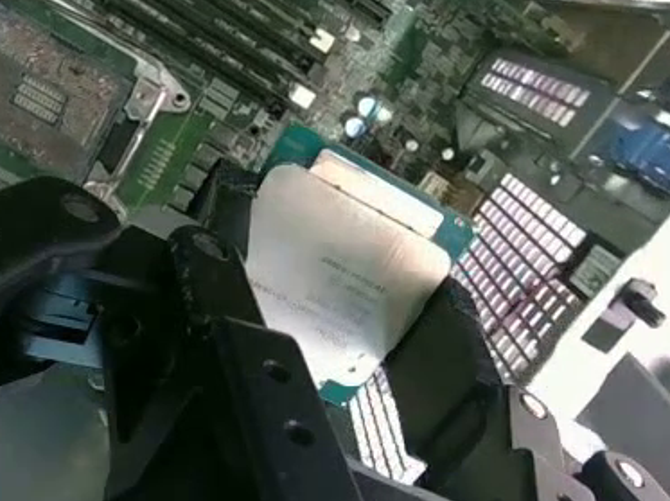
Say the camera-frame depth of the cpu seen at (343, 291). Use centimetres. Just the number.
15
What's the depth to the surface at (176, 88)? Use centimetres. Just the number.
28
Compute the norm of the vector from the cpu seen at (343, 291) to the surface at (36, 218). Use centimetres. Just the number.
7
